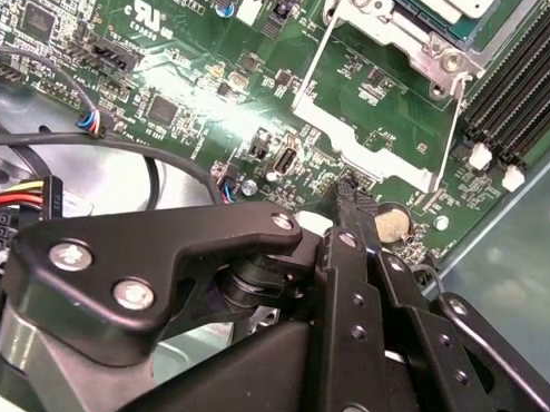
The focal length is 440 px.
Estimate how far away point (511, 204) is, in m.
0.218
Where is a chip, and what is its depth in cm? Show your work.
Location: (38, 22)
Opposite edges: (31, 35), (43, 10)
Size in the image = √((43 - 31)² + (35 - 10)²) = 28 px
Physical size ≈ 1.2 cm
Depth = focal length · physical size / size in the image = 440 · 1.2 / 28 = 18.9 cm
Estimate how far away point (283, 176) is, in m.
0.218
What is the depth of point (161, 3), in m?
0.177
